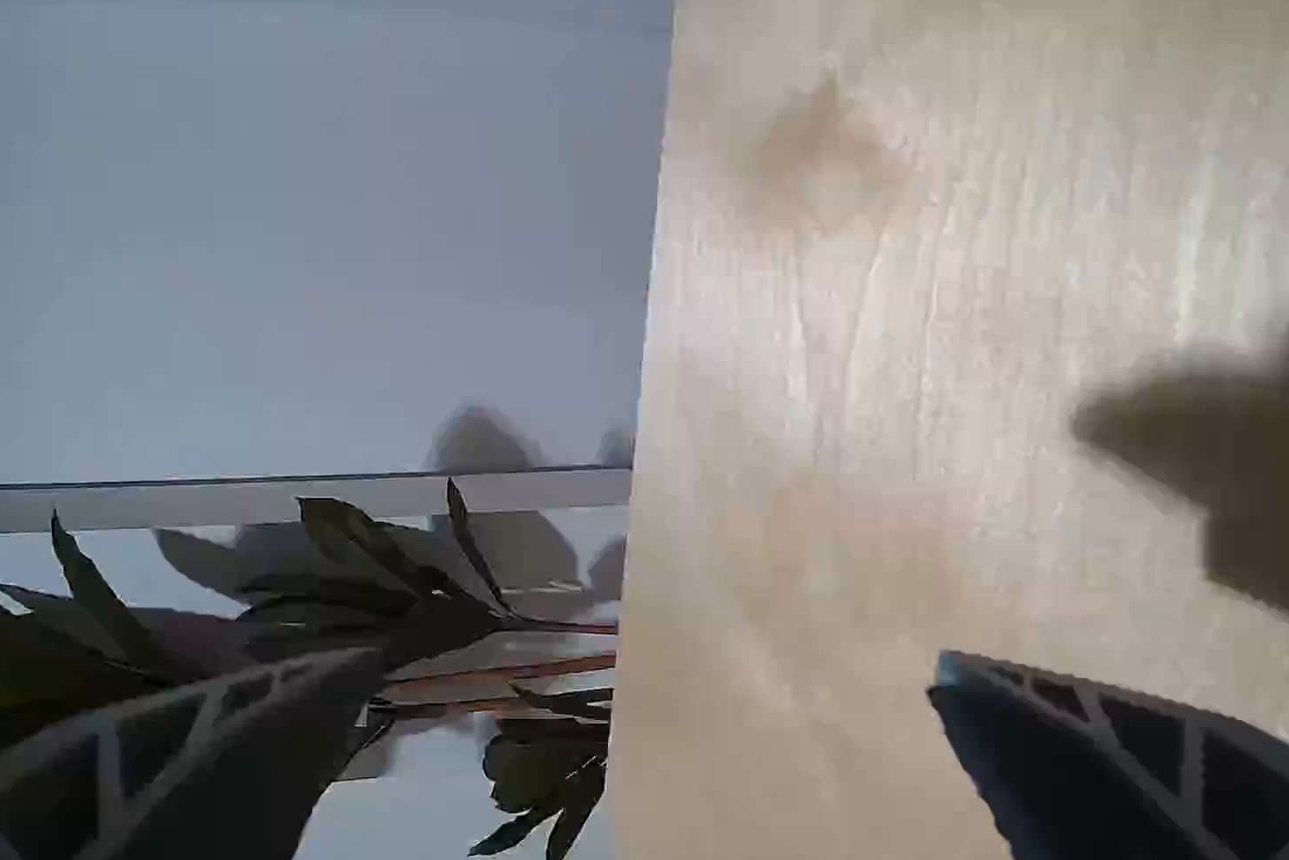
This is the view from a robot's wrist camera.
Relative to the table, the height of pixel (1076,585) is 0.0 cm.
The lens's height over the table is 13.8 cm.
